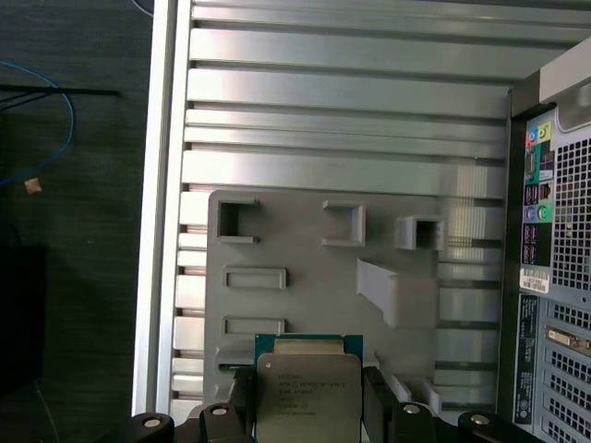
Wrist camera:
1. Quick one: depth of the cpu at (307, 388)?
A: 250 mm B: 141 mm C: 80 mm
B: 141 mm
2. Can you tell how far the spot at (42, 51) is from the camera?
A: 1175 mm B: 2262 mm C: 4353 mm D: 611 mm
A: 1175 mm
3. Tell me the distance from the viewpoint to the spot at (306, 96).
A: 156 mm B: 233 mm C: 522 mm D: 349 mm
D: 349 mm
